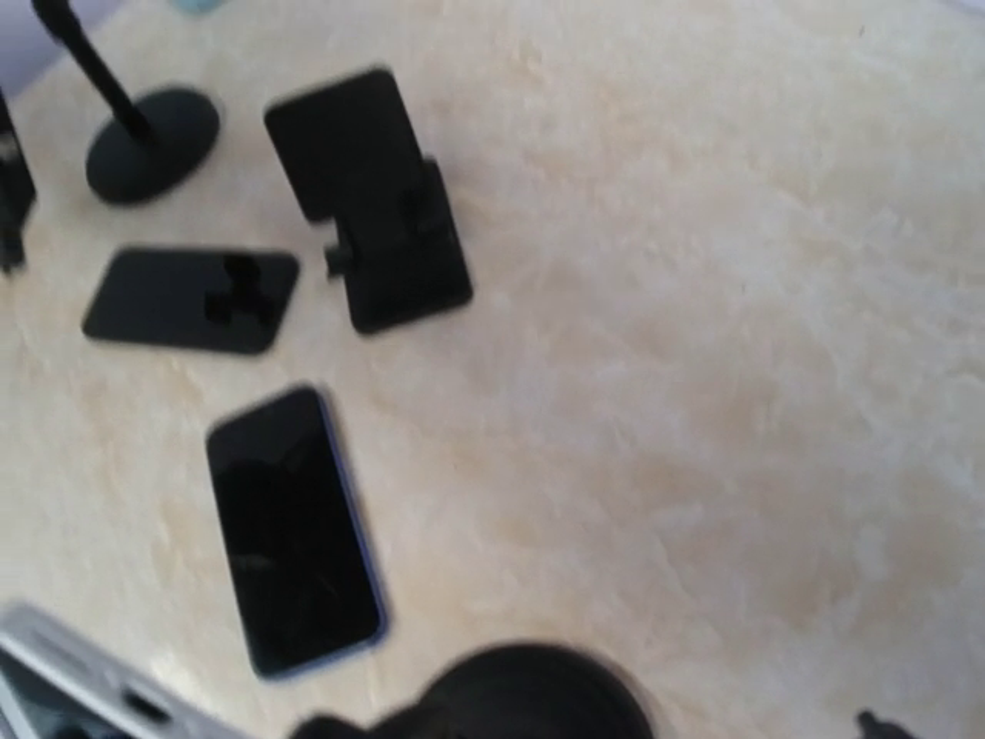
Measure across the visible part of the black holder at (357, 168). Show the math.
Physical span: about 13.3 cm
Edges: (326, 86), (423, 316)
Apparent span = sqrt((423 - 326)^2 + (316 - 86)^2) = 250 px
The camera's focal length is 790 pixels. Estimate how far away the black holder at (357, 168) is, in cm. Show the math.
Depth = focal length * physical span / apparent span = 790 * 13.3 / 250 = 42.0 cm
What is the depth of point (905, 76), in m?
0.444
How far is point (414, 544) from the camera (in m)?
0.372
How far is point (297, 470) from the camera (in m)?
0.395
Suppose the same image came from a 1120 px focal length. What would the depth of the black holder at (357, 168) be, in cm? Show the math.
Depth = focal length * physical span / apparent span = 1120 * 13.3 / 250 = 59.6 cm
